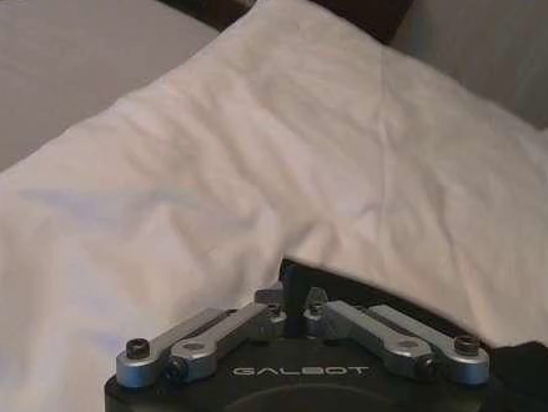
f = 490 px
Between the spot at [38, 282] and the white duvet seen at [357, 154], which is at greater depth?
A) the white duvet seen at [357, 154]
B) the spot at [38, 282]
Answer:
A)
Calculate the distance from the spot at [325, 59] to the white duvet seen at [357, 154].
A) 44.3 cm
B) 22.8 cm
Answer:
A)
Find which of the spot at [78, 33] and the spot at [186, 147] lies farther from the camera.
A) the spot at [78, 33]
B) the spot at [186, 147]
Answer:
A)
